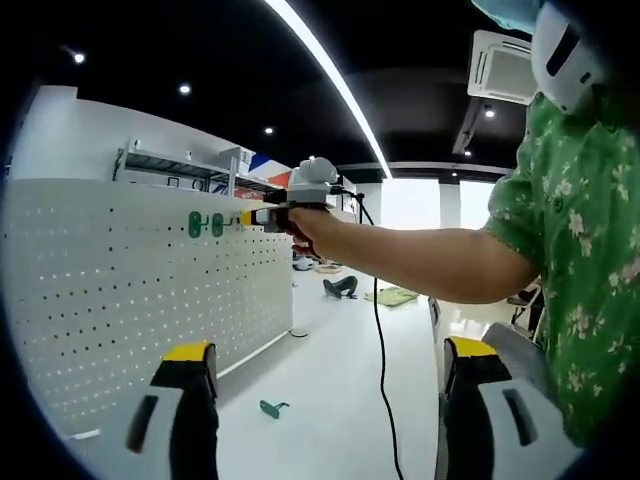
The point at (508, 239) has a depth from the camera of 17.7 cm.
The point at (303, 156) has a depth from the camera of 483.1 cm.
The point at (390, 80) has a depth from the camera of 202.7 cm.
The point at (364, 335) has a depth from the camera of 58.9 cm.
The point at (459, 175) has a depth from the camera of 485.7 cm.
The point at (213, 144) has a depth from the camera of 272.0 cm.
